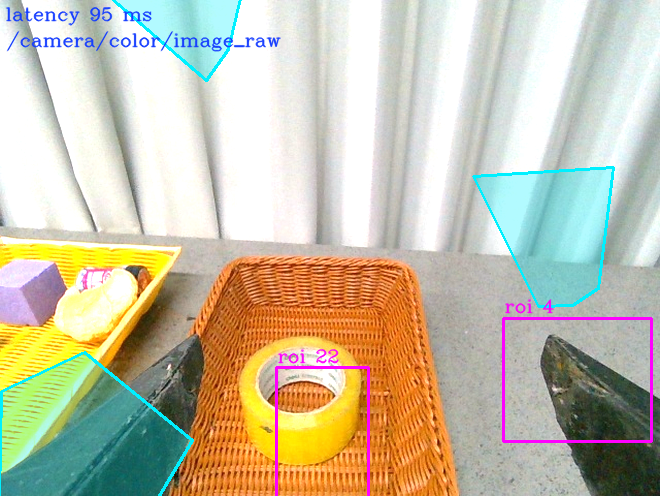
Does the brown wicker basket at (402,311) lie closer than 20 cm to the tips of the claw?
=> No.
